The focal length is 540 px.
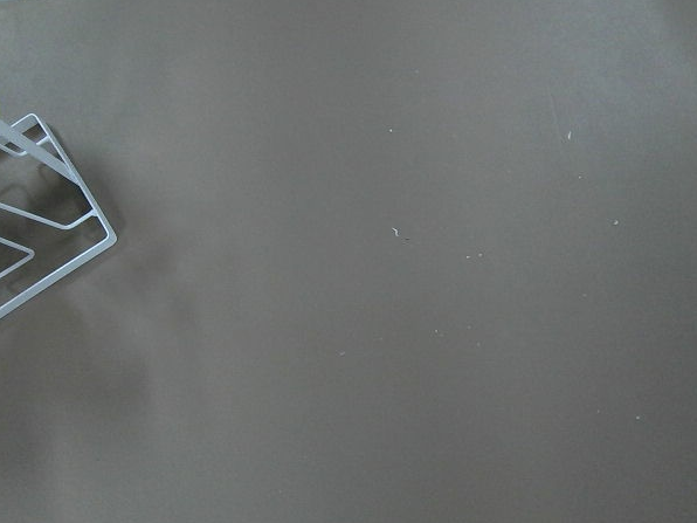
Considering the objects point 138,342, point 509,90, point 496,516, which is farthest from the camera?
point 509,90

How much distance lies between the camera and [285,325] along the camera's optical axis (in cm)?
42.5

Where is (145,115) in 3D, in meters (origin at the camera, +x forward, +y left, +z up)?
(0.461, 0.173, 0.124)

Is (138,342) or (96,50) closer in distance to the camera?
(138,342)

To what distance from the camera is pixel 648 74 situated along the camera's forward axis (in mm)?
459

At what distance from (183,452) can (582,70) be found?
0.45 metres

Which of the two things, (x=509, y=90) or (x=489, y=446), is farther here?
(x=509, y=90)

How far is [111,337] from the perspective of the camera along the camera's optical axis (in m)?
0.43

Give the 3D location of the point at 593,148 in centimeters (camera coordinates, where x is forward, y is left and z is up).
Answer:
(44.8, -20.1, 9.3)

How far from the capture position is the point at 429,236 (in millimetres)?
436

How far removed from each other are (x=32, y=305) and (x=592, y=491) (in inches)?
17.76

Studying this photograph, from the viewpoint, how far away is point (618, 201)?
1.439 ft

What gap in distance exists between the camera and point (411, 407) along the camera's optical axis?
0.41 metres

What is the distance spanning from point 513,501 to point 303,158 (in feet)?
1.01

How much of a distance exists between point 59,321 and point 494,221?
0.35 metres

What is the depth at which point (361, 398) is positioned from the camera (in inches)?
16.27

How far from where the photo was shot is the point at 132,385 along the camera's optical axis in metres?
0.42

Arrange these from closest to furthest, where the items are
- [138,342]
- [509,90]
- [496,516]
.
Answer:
[496,516] → [138,342] → [509,90]

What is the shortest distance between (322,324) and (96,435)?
19.0cm

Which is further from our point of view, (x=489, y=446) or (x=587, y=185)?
(x=587, y=185)

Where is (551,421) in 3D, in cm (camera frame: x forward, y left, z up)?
(40.7, -15.1, -12.0)

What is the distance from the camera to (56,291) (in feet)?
1.42

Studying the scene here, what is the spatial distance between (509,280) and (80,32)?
427mm
